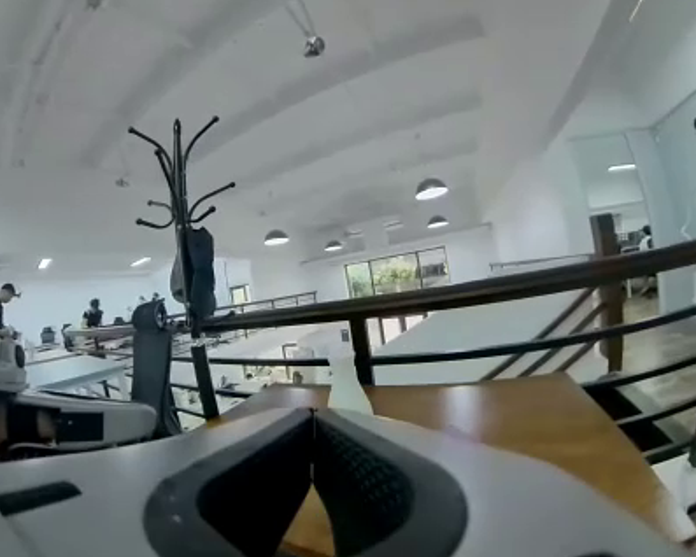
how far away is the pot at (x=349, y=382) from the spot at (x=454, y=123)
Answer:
4.77 m
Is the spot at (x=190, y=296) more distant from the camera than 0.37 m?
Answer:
Yes
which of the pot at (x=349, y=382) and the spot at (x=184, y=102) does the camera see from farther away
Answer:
The spot at (x=184, y=102)
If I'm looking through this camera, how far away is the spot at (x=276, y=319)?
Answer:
1.07 m
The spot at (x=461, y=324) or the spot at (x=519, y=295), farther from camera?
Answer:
The spot at (x=461, y=324)
